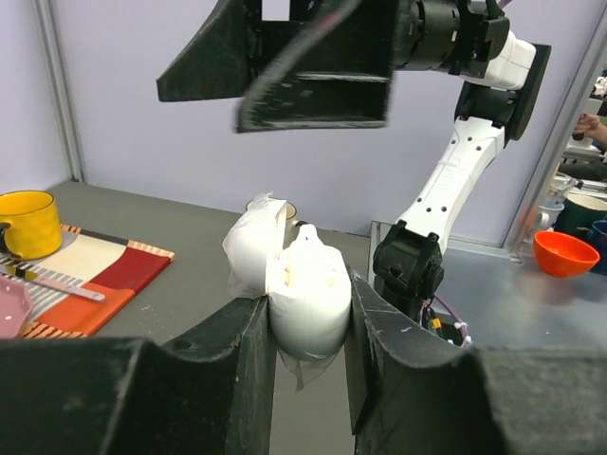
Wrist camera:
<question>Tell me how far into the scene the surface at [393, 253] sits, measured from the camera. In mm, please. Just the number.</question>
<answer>478</answer>
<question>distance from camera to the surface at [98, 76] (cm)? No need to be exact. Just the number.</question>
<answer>79</answer>
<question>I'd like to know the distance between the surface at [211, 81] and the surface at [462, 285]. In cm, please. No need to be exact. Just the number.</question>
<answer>57</answer>
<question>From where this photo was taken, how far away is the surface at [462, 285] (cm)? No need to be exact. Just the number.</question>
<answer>66</answer>
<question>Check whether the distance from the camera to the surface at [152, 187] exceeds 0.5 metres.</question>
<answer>Yes.</answer>
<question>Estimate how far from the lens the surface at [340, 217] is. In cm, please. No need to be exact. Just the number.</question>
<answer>84</answer>
